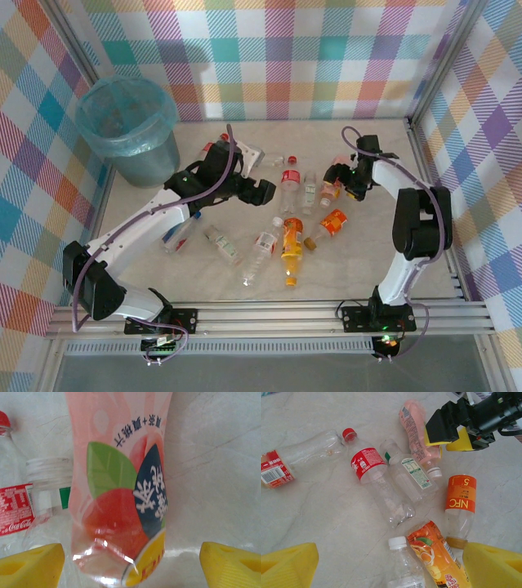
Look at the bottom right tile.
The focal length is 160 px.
**By how much should the gripper move forward to bring its tips level with the white cap at (397,543)? Give it in centimetres. Digits only.**
14.5

**Where is the orange NFC label at (459,504) left-right relative to the gripper fingers, and how far? Give it in centimetres. Digits only. Use signs: + is right.**
14.1

**Is the separation between the red label at (368,464) and the tool tip below 44 cm?**
yep

